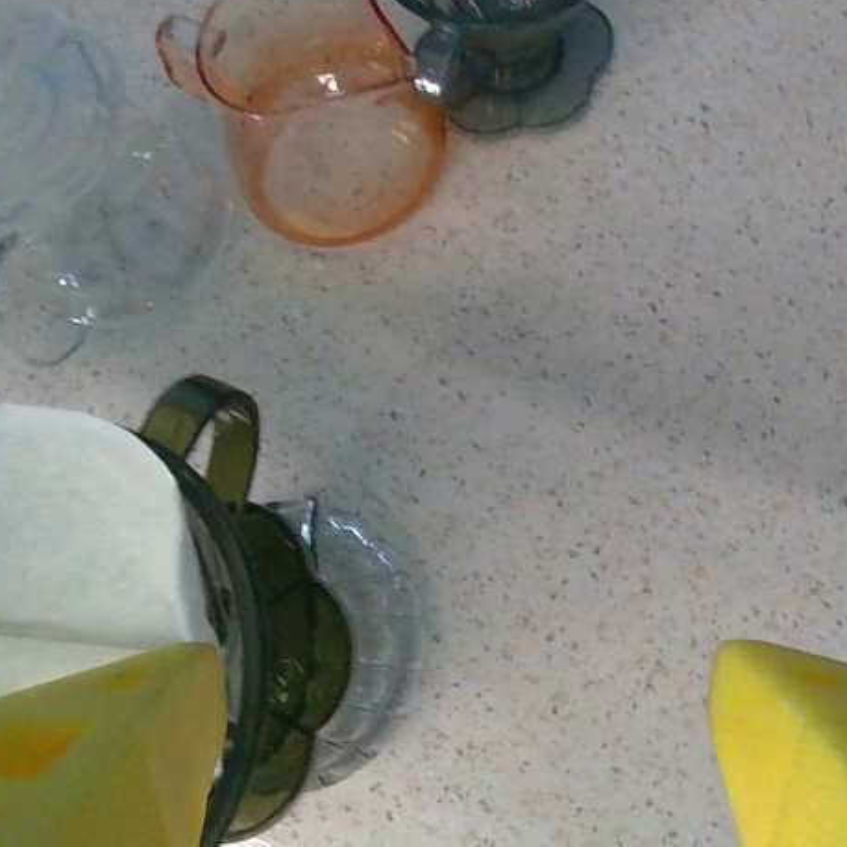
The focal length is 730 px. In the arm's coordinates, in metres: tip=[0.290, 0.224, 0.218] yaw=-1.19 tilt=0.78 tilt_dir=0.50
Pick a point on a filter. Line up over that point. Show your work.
Filter: at (10, 516)
Where the gripper would land: (528, 655)
Error right in the picture ≈ -0.095 m
Error up in the picture ≈ 0.029 m
Picture right, in the arm's axes = (cos(yaw), sin(yaw)) = (cos(-1.19), sin(-1.19)) = (0.372, -0.928)
Picture up, in the arm's axes = (-sin(yaw), cos(yaw)) = (0.928, 0.372)
Move = error right × picture right + error up × picture up = -0.095 × (0.372, -0.928) + 0.029 × (0.928, 0.372) = (-0.008, 0.099) m
Target = tip + move = (0.290, 0.224) + (-0.008, 0.099) = (0.282, 0.323) m
Distance to move = √((-0.008)² + 0.099²) = 0.099 m
Already lined up (within 0.02 m)? 0.099 ≥ 0.02, so no
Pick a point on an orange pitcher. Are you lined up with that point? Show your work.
Orange pitcher: at (331, 135)
Where the gripper would land: (528, 655)
Error right in the picture ≈ -0.088 m
Error up in the picture ≈ 0.251 m
Picture right, in the arm's axes = (cos(yaw), sin(yaw)) = (cos(-1.19), sin(-1.19)) = (0.372, -0.928)
Picture up, in the arm's axes = (-sin(yaw), cos(yaw)) = (0.928, 0.372)
Move = error right × picture right + error up × picture up = -0.088 × (0.372, -0.928) + 0.251 × (0.928, 0.372) = (0.200, 0.175) m
Target = tip + move = (0.290, 0.224) + (0.200, 0.175) = (0.490, 0.399) m
Distance to move = √(0.200² + 0.175²) = 0.266 m
Lined up (within 0.02 m)? 0.266 ≥ 0.02, so no
